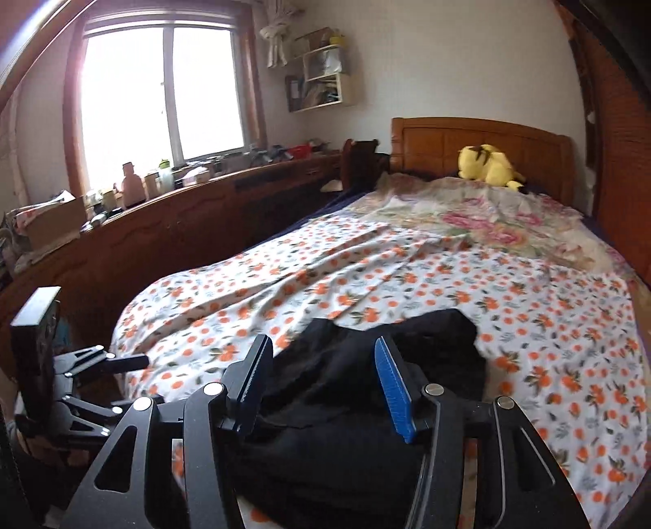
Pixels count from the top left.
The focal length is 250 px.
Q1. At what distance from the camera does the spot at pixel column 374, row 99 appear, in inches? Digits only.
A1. 59.6

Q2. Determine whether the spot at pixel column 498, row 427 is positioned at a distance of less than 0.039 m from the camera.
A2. No

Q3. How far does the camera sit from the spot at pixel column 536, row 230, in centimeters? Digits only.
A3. 85.6

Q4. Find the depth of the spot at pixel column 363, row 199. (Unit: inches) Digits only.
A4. 51.9

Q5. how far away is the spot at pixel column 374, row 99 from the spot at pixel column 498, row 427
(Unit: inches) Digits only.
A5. 79.5

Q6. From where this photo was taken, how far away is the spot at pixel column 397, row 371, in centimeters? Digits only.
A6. 8.6

